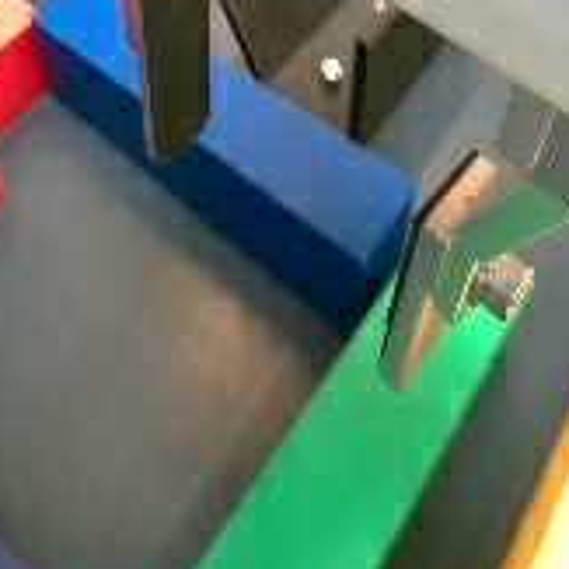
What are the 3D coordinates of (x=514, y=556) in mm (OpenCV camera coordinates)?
(69, 62, 165)

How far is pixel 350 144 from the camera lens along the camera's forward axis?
0.735 ft

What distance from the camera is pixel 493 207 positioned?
4.32 inches

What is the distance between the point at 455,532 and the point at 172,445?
0.104 metres

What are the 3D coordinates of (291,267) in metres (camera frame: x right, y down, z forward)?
(0.003, -0.005, 0.228)

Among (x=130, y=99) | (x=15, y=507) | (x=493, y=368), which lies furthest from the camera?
(x=130, y=99)

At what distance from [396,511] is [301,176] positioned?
104mm

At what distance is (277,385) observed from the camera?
21.4 centimetres

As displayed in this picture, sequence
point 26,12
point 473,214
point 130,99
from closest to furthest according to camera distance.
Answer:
point 473,214
point 130,99
point 26,12

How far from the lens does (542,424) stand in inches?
8.16

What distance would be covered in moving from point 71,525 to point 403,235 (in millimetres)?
150

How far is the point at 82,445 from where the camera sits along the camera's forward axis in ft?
0.661

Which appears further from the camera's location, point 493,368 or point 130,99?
point 130,99

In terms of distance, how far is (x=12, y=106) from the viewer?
288 mm

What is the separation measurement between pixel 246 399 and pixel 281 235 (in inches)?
2.00

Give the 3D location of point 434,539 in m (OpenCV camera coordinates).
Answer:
(0.051, 0.065, 0.186)

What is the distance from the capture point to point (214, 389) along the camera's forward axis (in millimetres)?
214

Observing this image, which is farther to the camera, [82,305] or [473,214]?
[82,305]

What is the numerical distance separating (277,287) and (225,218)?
33 millimetres

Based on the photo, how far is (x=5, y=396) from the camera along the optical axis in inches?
8.31

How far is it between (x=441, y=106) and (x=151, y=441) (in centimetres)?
19.5

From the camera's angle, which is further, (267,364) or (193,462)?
(267,364)

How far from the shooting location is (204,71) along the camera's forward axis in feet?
0.500
